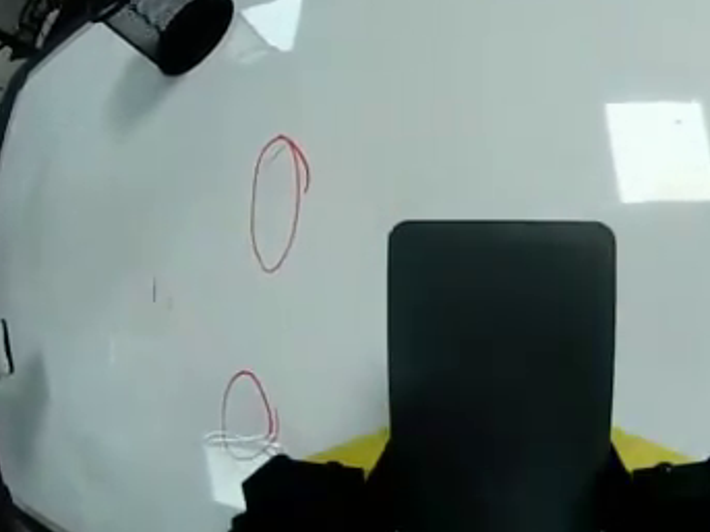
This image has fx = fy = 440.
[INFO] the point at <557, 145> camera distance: 20 centimeters
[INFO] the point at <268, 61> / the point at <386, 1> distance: 9 centimeters
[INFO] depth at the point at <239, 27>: 30 centimeters
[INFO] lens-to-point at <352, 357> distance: 23 centimeters
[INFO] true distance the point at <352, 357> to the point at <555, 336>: 16 centimeters
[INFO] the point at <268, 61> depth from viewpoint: 28 centimeters
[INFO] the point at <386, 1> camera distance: 26 centimeters
